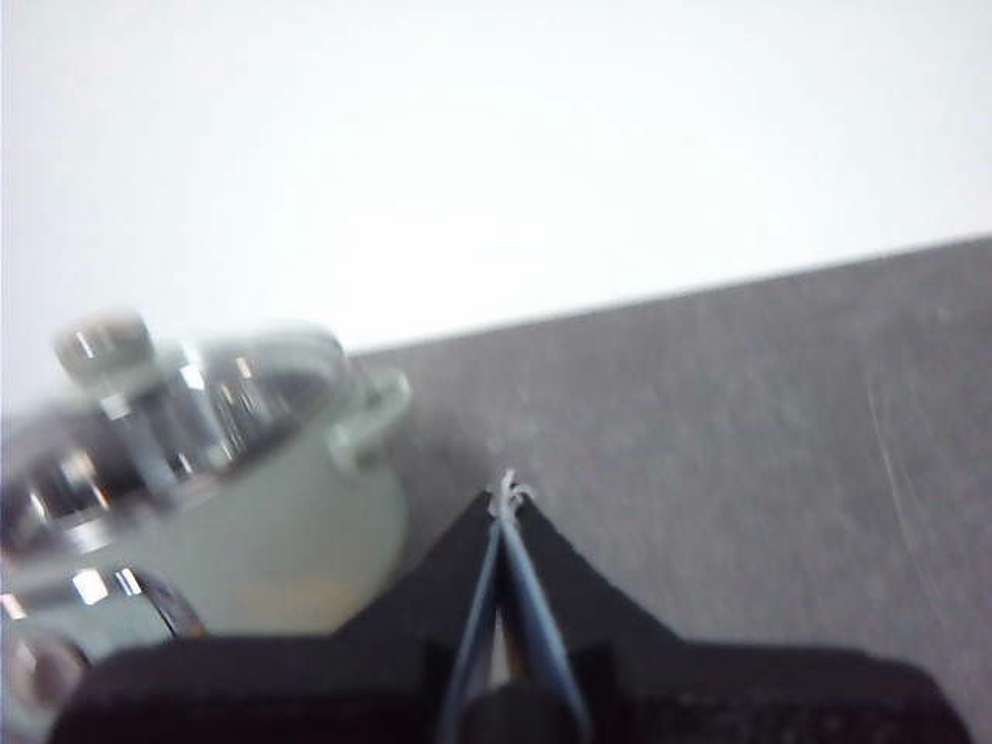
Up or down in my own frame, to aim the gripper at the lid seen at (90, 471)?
down

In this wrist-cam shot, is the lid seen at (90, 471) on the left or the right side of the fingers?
left

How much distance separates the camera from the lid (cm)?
45.1cm

